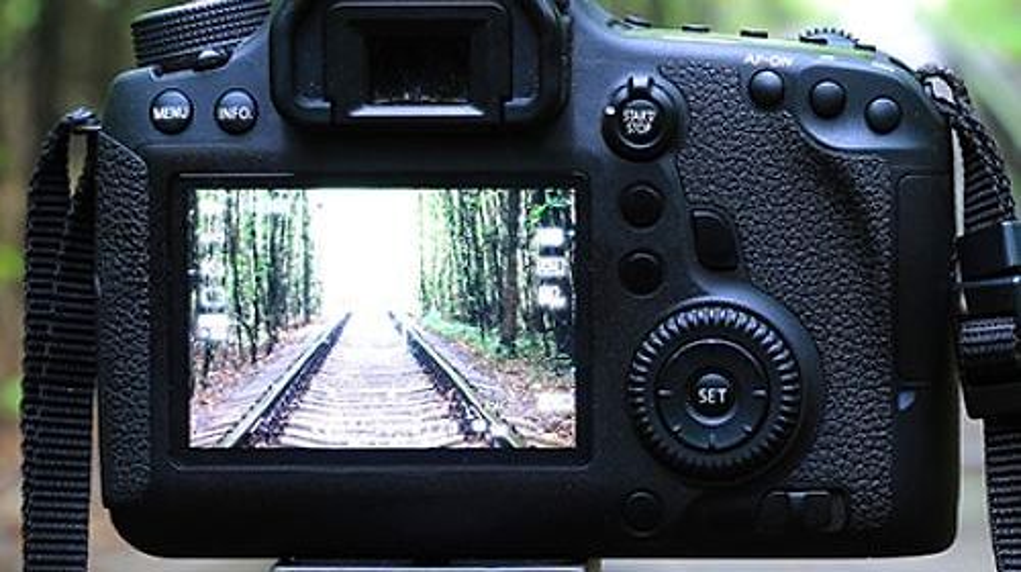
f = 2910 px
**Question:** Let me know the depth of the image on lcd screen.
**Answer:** Roughly 476 mm from the viewpoint.

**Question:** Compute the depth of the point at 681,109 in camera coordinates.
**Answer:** Close to 483 mm.

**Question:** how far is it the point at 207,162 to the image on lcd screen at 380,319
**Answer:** Somewhere around 40 mm.

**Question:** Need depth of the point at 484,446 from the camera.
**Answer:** 480 mm, roughly.

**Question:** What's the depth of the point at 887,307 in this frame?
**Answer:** Maybe 482 mm.

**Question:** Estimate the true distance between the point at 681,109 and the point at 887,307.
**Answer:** Close to 47 mm.

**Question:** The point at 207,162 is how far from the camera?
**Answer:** 484 mm or so.

